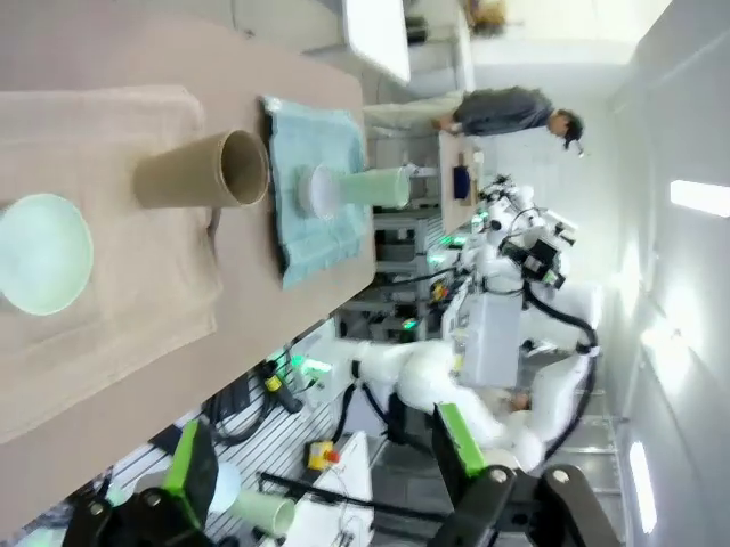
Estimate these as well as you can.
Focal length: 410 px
distance from the tan cup at [205, 171] to pixel [645, 429]? Roughly is fine.
374 centimeters or so.
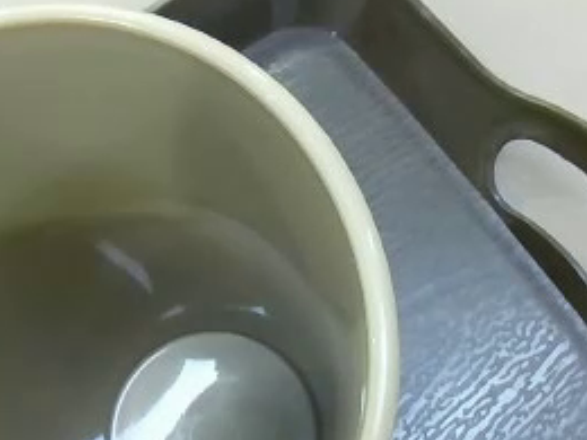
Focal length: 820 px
distance from pixel [522, 64] to the cup at [44, 366]? Roughly is fine.
19 centimeters or so.
